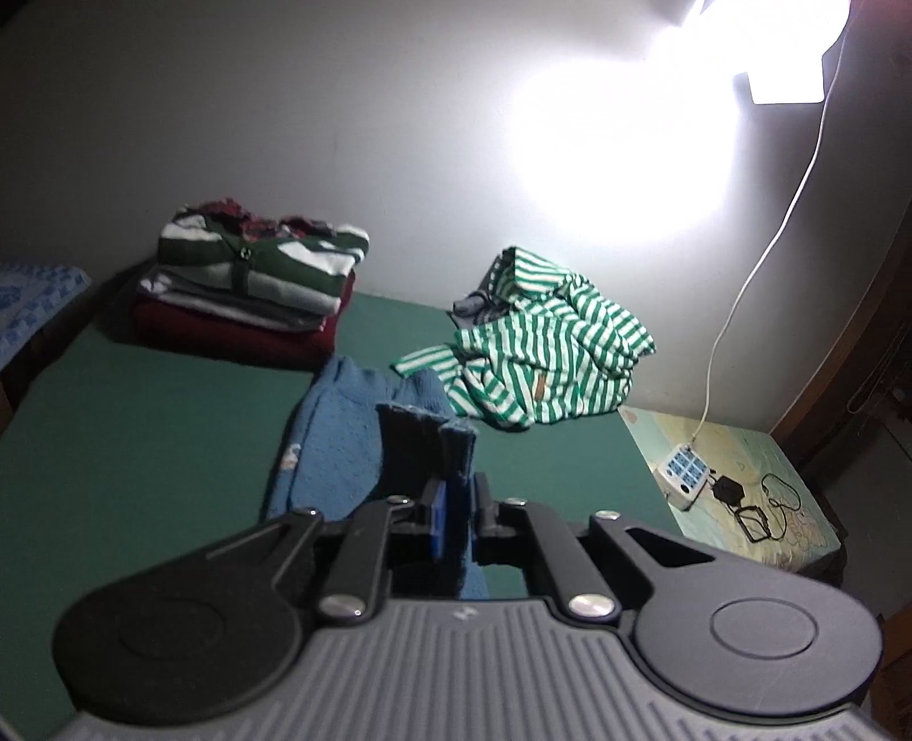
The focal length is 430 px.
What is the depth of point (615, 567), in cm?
7.1
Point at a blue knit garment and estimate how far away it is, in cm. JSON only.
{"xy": [341, 432], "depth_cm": 38.8}
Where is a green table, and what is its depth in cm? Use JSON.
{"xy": [142, 432], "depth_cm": 31.0}
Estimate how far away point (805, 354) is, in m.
0.979
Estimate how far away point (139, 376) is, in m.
0.354
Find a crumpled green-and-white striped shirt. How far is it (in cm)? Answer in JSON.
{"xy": [546, 354], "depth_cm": 58.2}
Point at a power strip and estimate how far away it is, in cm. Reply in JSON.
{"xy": [684, 473], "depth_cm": 73.0}
